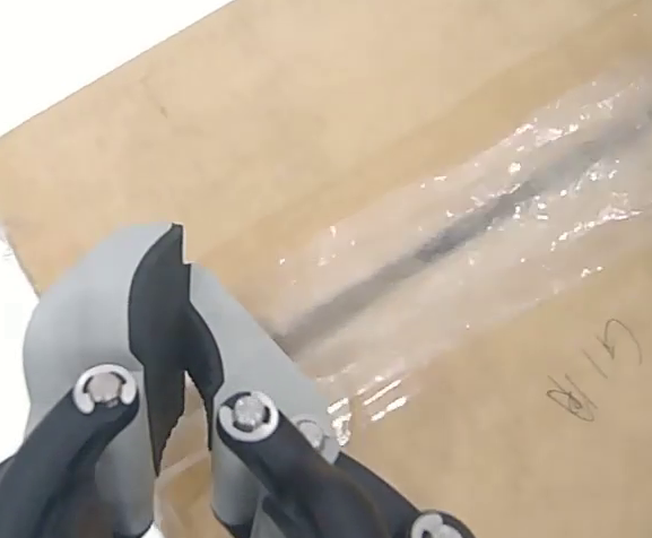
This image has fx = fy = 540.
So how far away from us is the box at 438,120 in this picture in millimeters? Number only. 209
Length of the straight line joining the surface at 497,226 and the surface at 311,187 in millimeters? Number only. 64
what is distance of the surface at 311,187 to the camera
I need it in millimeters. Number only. 196
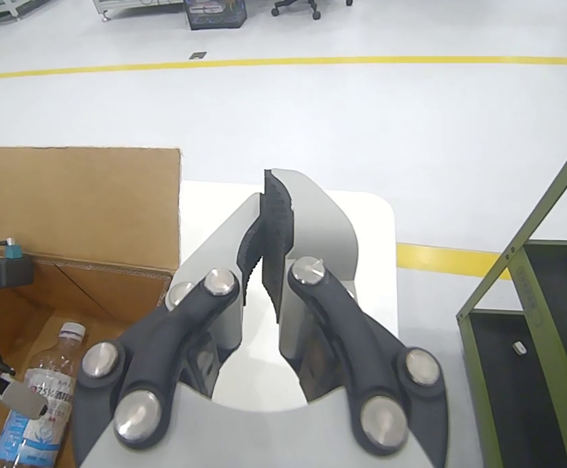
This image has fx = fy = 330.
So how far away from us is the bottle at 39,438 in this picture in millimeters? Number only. 341
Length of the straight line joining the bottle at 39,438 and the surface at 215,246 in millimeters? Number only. 397
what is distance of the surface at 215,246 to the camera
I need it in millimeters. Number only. 104
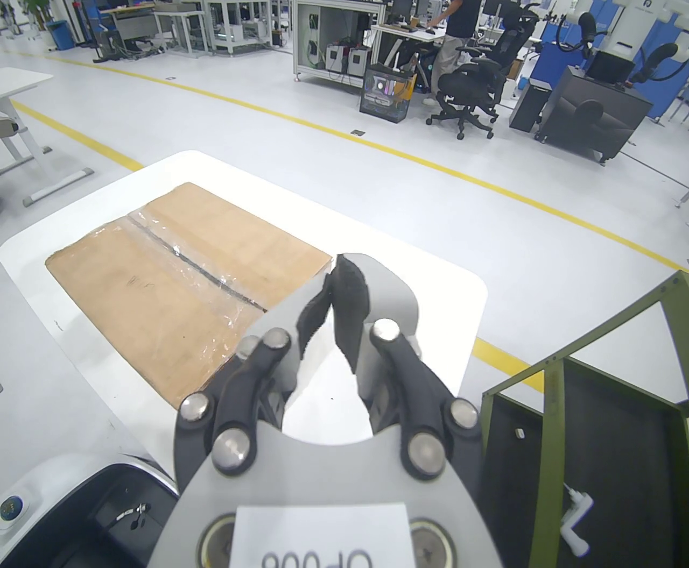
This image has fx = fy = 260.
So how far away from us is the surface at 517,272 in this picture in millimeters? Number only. 1431
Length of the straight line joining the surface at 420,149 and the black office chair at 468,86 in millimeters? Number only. 848
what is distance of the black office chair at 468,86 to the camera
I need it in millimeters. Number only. 2360
